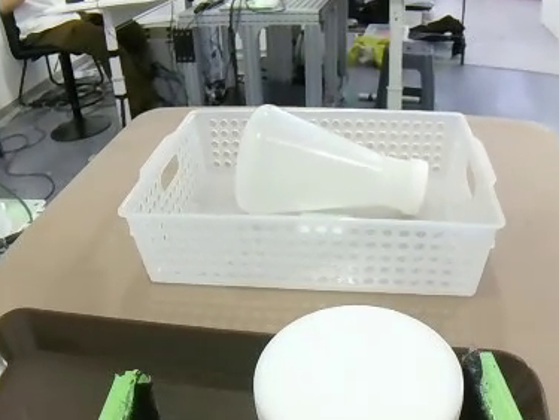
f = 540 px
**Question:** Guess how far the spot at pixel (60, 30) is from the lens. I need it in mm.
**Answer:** approximately 2423 millimetres

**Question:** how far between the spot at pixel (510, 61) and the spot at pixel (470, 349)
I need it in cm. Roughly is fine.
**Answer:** approximately 403 centimetres

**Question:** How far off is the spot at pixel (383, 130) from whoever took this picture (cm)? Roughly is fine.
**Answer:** approximately 54 centimetres

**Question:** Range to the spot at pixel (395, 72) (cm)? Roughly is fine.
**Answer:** approximately 211 centimetres

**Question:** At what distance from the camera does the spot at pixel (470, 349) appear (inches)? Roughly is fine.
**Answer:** approximately 14 inches

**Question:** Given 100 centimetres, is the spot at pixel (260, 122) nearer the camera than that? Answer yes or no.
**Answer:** yes

